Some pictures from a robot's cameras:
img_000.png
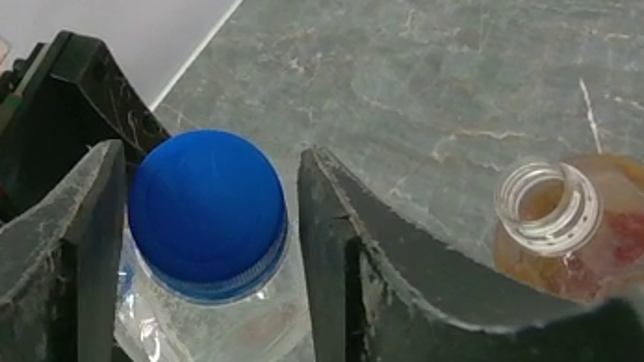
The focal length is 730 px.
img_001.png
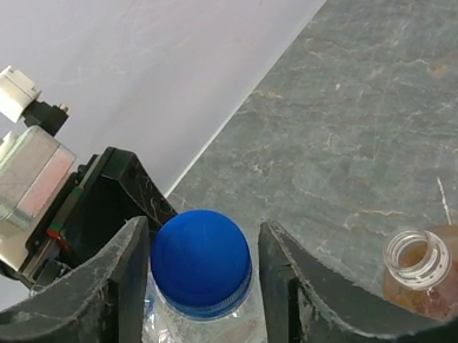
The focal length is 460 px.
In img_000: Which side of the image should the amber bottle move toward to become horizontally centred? left
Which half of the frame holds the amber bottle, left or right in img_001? right
